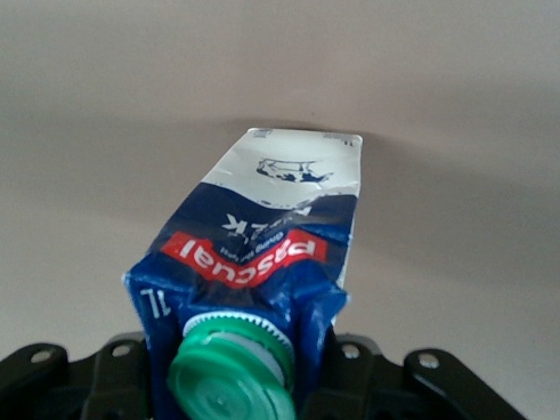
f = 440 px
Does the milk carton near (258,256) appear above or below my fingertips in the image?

Above.

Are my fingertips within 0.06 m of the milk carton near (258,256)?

Yes.

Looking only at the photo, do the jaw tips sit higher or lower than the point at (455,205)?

Lower.

